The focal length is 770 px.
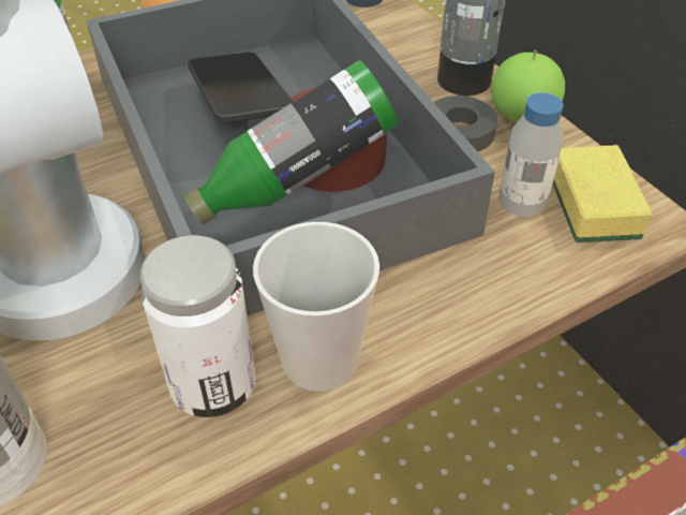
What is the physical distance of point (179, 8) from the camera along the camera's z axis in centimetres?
82.5

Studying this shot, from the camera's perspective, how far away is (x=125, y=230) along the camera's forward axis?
0.649 m

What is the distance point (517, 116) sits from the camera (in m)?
0.775

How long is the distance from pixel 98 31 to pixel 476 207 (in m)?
0.428

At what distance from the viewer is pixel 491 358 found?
611 mm

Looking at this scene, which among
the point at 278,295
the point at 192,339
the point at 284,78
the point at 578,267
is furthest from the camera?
the point at 284,78

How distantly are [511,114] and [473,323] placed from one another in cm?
25.6

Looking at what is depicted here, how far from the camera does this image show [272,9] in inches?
34.36

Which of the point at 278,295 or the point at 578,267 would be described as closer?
the point at 278,295

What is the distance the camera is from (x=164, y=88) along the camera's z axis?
2.767 feet

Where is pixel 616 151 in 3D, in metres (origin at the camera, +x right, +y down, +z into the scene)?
(0.255, -0.098, 0.721)

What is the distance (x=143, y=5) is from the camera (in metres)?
0.864

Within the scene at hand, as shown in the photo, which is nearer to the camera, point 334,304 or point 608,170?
point 334,304

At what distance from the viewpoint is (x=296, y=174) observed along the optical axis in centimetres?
64.3

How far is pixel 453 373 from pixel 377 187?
0.215m

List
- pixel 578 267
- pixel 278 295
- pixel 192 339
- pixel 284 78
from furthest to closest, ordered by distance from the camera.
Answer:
1. pixel 284 78
2. pixel 578 267
3. pixel 278 295
4. pixel 192 339

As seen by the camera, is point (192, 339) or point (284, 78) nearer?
point (192, 339)

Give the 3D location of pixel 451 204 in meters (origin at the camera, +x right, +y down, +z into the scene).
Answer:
(0.091, -0.044, 0.643)

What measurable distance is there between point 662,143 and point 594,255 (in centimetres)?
42.9

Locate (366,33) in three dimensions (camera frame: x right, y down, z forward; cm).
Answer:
(2.3, -22.7, 78.4)

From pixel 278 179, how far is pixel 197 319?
19.1cm

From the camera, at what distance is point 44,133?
50.6 centimetres

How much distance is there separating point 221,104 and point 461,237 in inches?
10.03
